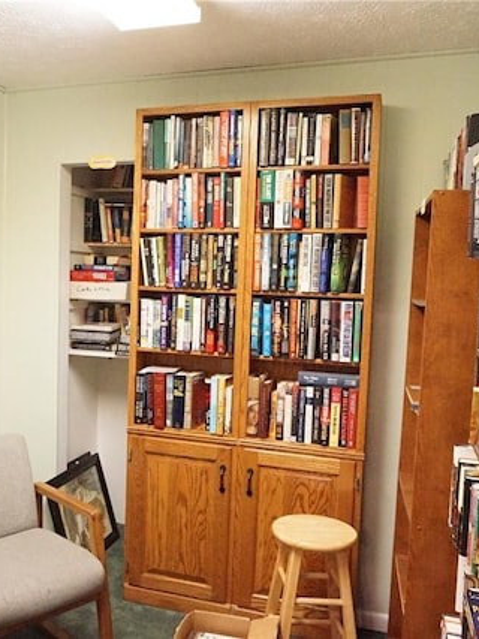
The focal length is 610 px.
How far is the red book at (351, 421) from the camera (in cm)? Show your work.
Edge pixels: (352, 387), (349, 447)
Physical size ≈ 24.2 cm
Size in the image = √((352 - 349)² + (447 - 387)²) = 60 px
Distance from the camera = focal length · physical size / size in the image = 610 · 24.2 / 60 = 246.0 cm
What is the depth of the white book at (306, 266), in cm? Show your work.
Edge pixels: (308, 235), (303, 292)
Physical size ≈ 23.3 cm
Size in the image = √((308 - 303)² + (292 - 235)²) = 57 px
Distance from the camera = focal length · physical size / size in the image = 610 · 23.3 / 57 = 249.4 cm
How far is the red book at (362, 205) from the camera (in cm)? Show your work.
Edge pixels: (362, 175), (361, 228)
Physical size ≈ 21.0 cm
Size in the image = √((362 - 361)² + (228 - 175)²) = 53 px
Distance from the camera = focal length · physical size / size in the image = 610 · 21.0 / 53 = 241.7 cm
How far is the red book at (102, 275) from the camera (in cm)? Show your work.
Edge pixels: (70, 274), (128, 274)
Physical size ≈ 29.9 cm
Size in the image = 128 - 70 = 58 px
Distance from the camera = focal length · physical size / size in the image = 610 · 29.9 / 58 = 314.5 cm
